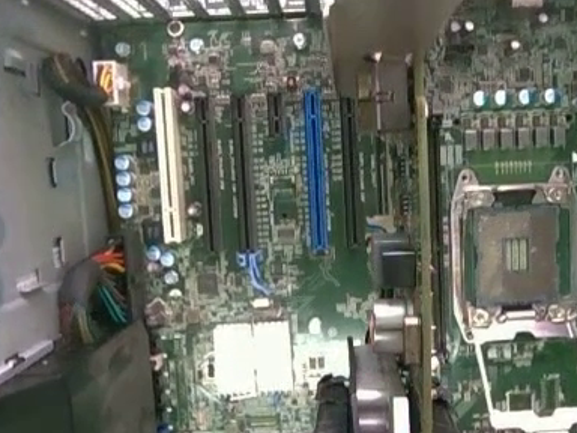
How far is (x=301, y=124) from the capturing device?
1.121 feet

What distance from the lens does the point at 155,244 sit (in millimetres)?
351

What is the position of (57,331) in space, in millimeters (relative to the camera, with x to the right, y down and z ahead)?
(-108, 54, 290)

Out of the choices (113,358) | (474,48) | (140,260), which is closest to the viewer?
(113,358)

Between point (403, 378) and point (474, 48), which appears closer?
point (403, 378)

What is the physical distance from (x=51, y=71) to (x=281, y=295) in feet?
0.550

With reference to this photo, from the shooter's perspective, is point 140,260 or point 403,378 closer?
point 403,378

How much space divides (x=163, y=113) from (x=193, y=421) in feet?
0.597

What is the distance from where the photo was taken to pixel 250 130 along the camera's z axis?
1.129 feet

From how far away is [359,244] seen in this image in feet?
1.125

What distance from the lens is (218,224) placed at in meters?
0.347

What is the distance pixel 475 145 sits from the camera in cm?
33.2

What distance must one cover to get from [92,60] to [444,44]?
20.0 cm

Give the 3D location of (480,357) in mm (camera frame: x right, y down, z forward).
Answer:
(106, 78, 319)

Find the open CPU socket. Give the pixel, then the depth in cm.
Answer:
[520,251], 33.7 cm

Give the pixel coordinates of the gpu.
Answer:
[421, 214]

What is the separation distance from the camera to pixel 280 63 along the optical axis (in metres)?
0.341

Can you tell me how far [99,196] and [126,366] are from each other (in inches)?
3.89

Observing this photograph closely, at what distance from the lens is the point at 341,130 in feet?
1.102
